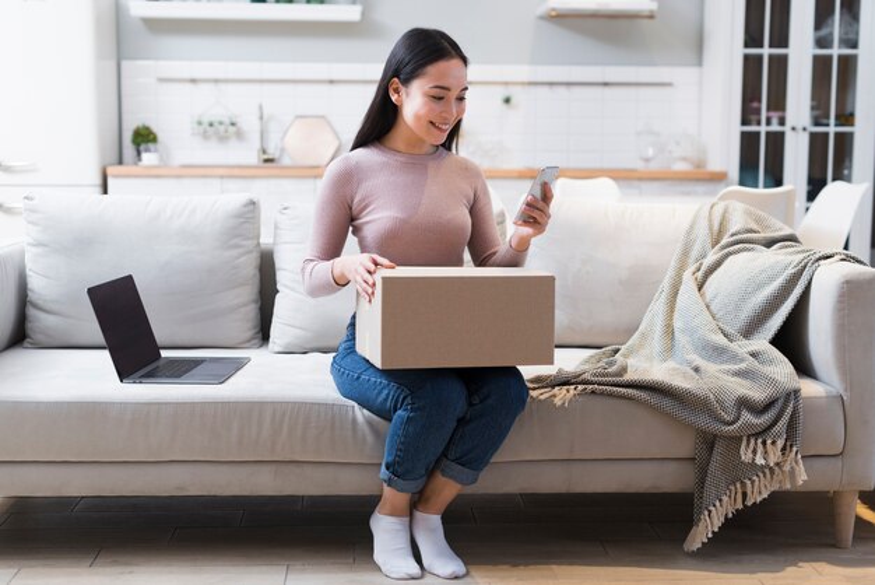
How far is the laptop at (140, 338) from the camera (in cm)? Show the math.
Opposite edges: (88, 287), (224, 383)
Physical size: about 39.9 cm
Size in pixels = sqrt((224 - 88)^2 + (383 - 287)^2) = 166 px
Focal length: about 1130 px
Depth = focal length * physical size / size in pixels = 1130 * 39.9 / 166 = 271.6 cm
